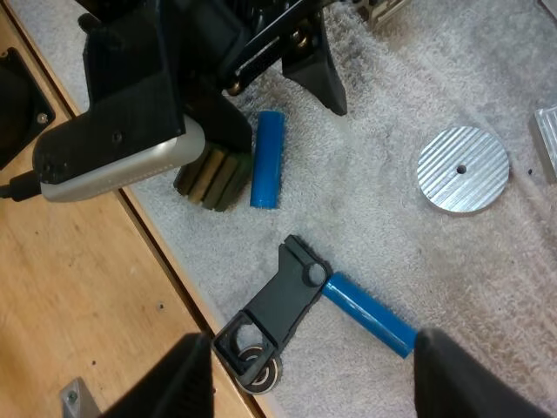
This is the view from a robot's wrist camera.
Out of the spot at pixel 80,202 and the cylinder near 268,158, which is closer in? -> the cylinder near 268,158
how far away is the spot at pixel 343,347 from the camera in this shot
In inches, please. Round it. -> approximately 13 inches
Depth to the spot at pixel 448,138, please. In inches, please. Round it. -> approximately 12 inches
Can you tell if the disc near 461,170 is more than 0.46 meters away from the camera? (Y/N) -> N
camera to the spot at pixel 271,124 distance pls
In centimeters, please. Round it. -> approximately 35 centimeters
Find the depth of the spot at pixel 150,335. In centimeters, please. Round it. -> approximately 38 centimeters
